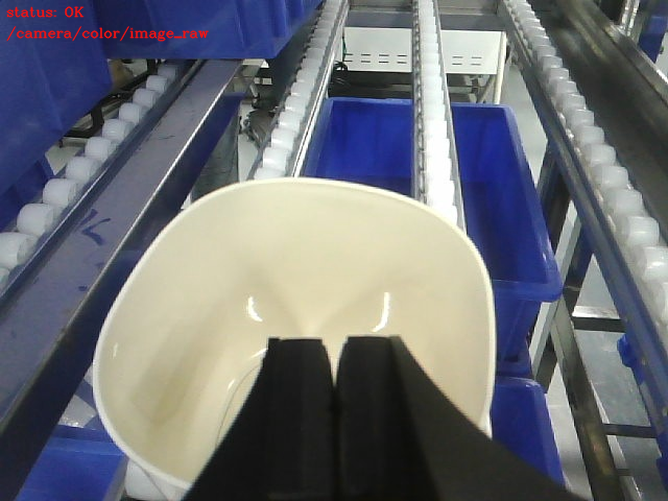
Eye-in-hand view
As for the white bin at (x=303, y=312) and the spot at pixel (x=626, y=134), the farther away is the spot at pixel (x=626, y=134).
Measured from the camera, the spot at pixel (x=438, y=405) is 84 millimeters away.
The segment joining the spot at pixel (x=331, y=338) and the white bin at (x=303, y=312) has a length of 21 millimeters.
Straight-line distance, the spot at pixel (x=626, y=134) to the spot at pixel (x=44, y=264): 513 millimeters.
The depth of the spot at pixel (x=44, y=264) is 328 millimeters.
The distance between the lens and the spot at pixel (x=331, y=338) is 289 millimeters.
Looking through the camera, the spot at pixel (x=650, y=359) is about 326 millimeters away.
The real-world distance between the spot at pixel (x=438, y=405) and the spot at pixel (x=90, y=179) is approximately 420 millimeters.
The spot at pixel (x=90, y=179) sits 434 millimeters from the camera.
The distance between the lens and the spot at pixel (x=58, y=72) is 451 millimeters.
